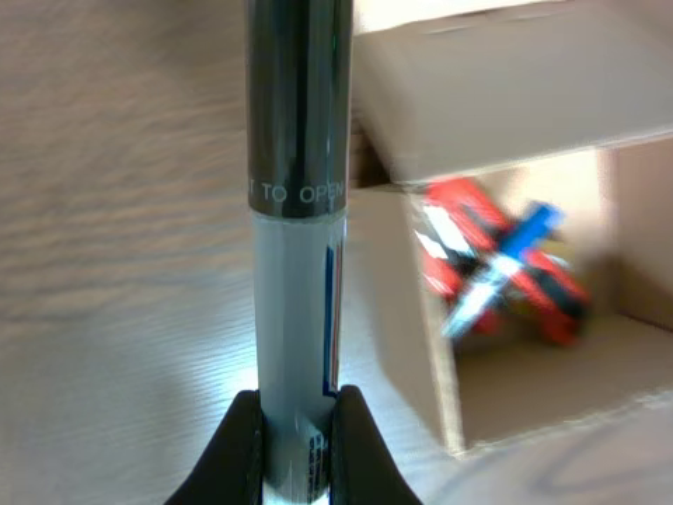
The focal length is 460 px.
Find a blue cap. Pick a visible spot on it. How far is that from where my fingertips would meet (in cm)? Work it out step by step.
Where the fingertips would meet: at (282, 414), depth: about 9.5 cm
Blue cap: at (543, 219), depth: about 27.0 cm
Ahead = object depth - fingertip depth = 27.0 - 9.5 = 17.5 cm
Right of the fingertips: about 15.4 cm
Down from the fingertips: about -5.4 cm
Total distance = sqrt(ahead^2 + right^2 + down^2) = sqrt(17.5^2 + 15.4^2 + (-5.4)^2) = 23.9 cm
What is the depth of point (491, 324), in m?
0.30
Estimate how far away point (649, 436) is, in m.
0.36
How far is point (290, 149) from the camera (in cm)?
6.5
